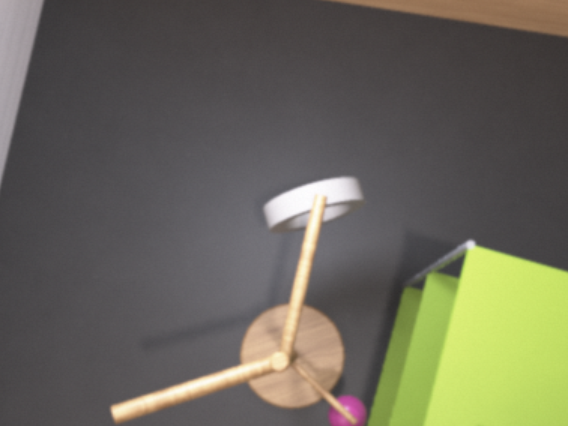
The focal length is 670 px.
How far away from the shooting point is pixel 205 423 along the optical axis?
3.230 feet

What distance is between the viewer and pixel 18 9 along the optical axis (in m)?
1.053

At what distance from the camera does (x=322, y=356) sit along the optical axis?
984 mm

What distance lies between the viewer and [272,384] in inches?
38.52

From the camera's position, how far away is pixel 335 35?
1099 millimetres

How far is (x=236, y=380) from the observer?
0.543 m

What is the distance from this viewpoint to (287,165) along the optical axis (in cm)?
105.8

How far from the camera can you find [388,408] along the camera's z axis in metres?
0.971

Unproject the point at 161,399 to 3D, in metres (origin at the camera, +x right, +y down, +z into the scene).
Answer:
(-0.096, 0.147, 0.525)

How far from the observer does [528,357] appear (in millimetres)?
578

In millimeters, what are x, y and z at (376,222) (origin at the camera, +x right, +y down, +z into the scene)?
(144, 16, 1035)
